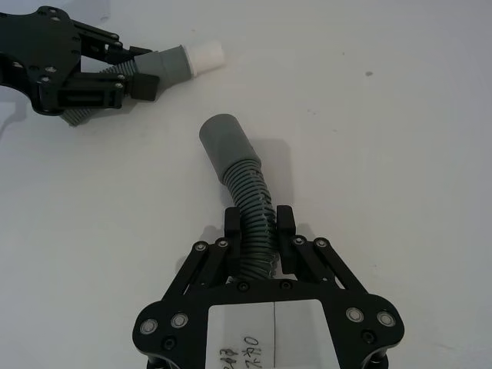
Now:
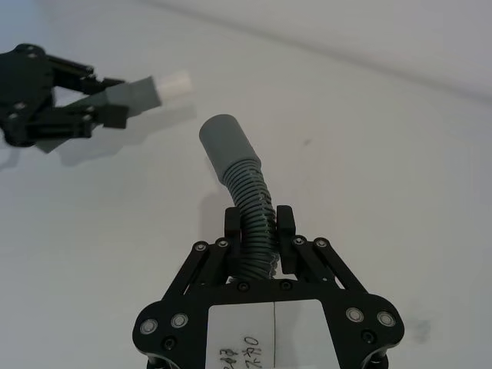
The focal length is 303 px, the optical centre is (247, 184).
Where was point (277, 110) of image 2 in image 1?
[312, 50]
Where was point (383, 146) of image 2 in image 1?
[444, 92]
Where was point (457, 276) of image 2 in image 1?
out of view
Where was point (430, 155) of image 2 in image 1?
out of view
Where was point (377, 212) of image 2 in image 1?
[435, 172]
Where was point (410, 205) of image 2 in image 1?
[477, 164]
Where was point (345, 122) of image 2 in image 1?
[395, 64]
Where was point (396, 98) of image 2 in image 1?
[460, 33]
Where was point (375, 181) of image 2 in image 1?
[432, 134]
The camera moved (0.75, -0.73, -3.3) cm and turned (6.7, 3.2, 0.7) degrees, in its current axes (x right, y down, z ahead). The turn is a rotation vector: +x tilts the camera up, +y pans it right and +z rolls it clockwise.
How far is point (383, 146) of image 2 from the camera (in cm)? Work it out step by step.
In image 1: (444, 92)
Lens distortion: small
With the camera's turn undone = (444, 92) rotated by (-6.7, -3.2, -0.7) degrees = (415, 130)
Shift in x = 415 − 383 = 32 px
Pixels from centre = 415 − 247 = 168 px
Depth = (focal length × move right − pixels from centre × move ahead) / shift = (303 × 0.75 − 168 × (-3.3)) / 32 = (227.25 − (-554.4)) / 32 = 781.65 / 32 = 24.4 cm
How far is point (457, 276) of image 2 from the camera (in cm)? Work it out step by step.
In image 1: out of view, so can't triangulate
Depth ≈ 18.8 cm
